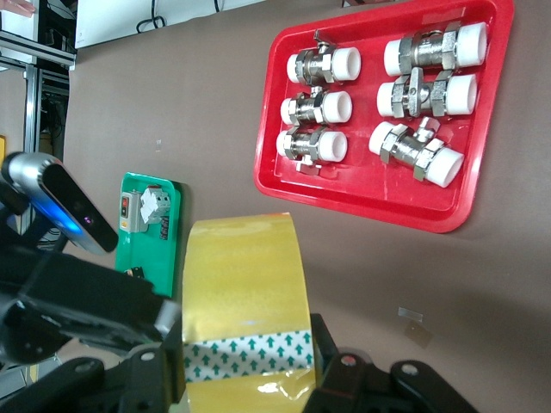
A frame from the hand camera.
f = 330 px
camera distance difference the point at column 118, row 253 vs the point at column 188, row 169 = 0.169 meters.
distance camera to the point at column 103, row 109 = 1.023 meters.
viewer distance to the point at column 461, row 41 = 0.339 meters.
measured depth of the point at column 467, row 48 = 0.338 meters.
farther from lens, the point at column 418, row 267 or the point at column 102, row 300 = The point at column 418, row 267.
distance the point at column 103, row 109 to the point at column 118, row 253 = 0.458 meters.
